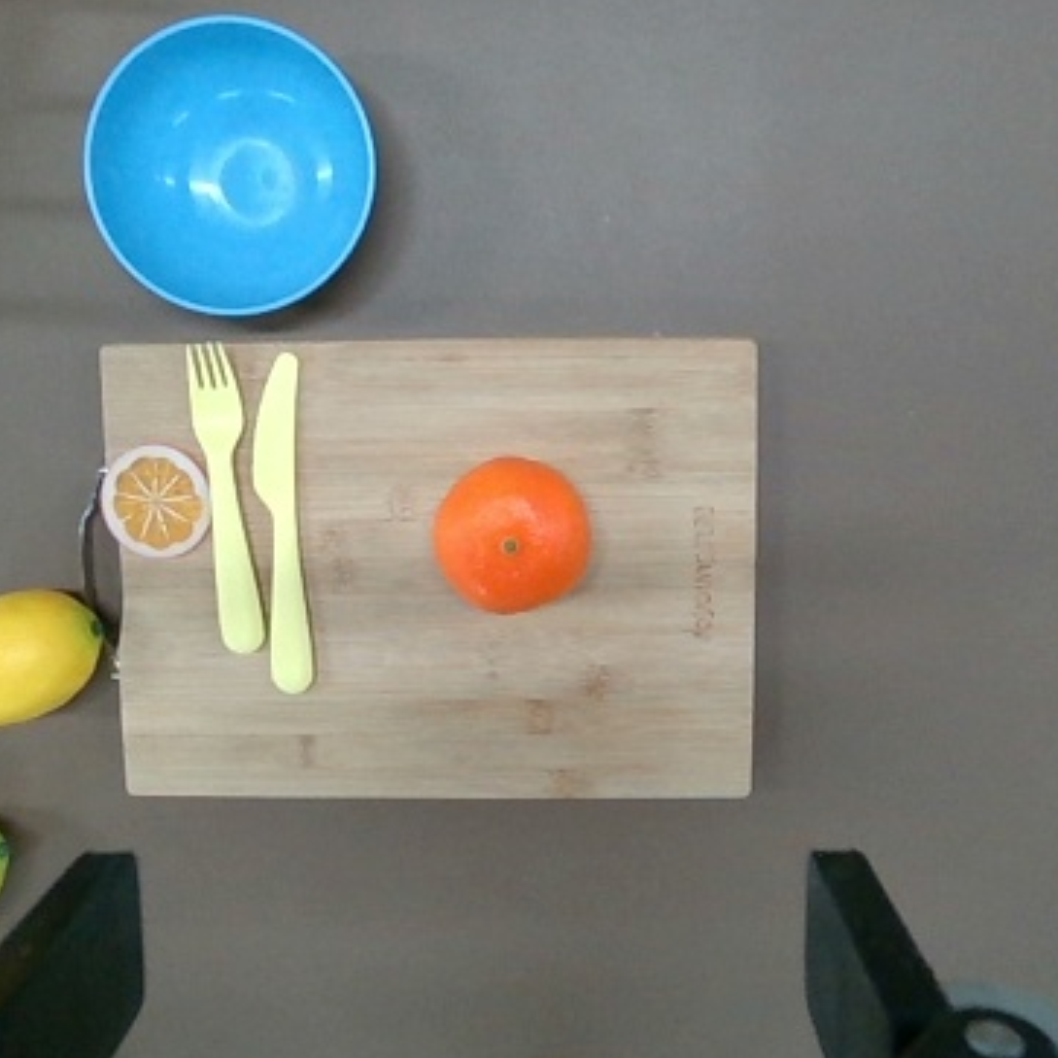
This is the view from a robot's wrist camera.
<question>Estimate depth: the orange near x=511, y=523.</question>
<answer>0.512 m.</answer>
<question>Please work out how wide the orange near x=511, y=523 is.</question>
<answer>0.072 m.</answer>
